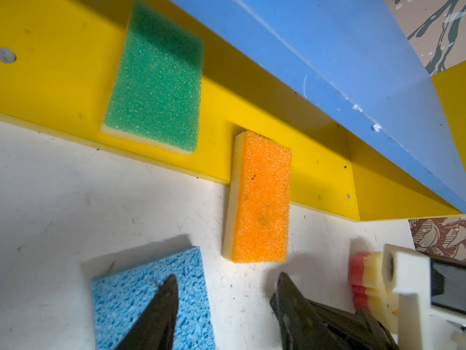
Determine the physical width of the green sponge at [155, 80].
Side to side, the width of the green sponge at [155, 80] is about 7 cm.
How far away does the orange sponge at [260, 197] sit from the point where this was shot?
The distance from the camera to the orange sponge at [260, 197] is 20 cm.
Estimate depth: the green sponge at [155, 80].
From the lens, the green sponge at [155, 80] is about 16 cm away.
